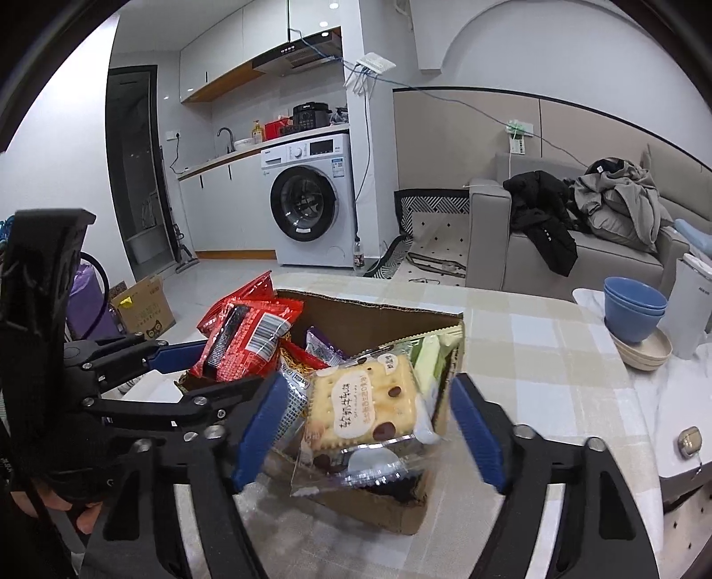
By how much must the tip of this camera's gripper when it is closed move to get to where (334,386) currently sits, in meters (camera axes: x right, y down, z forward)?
(-0.021, 0.009, 0.025)

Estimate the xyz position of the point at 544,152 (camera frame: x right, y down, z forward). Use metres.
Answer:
(1.250, -1.106, 1.402)

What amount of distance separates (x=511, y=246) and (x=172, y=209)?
2.845 metres

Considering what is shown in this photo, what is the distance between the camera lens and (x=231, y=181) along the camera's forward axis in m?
1.824

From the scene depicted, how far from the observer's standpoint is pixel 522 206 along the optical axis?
110.9 cm

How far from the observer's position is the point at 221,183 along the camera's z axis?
6.108ft

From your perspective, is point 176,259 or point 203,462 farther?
point 176,259

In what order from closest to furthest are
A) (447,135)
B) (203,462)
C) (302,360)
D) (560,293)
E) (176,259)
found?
(203,462) < (302,360) < (560,293) < (447,135) < (176,259)

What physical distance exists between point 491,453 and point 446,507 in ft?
0.584

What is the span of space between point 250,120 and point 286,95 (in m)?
0.461

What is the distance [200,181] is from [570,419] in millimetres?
2750

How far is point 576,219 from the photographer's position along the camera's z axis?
3.916ft

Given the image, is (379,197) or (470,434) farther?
(379,197)

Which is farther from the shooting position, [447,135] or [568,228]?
[447,135]

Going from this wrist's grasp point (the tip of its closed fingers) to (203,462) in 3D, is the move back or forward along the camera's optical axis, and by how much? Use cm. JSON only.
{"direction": "back", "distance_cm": 7.1}

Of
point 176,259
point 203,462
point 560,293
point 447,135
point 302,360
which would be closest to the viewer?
point 203,462

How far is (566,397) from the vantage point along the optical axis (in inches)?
10.21

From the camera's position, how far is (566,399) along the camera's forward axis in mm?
257

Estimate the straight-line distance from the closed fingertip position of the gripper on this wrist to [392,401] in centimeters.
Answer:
1.6

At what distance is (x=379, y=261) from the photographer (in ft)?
5.869

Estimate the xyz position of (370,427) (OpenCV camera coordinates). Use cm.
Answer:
(0.1, 5.7, 12.2)

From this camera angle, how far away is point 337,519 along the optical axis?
0.601ft

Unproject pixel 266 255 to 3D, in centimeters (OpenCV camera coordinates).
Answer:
(-83.8, -44.1, 211.4)

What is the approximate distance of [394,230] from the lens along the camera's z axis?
6.539 ft

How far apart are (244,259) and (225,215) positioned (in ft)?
1.444

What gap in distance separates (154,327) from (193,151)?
1952mm

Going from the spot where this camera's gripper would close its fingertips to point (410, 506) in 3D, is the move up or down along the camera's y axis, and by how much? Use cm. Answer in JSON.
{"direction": "down", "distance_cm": 6.2}
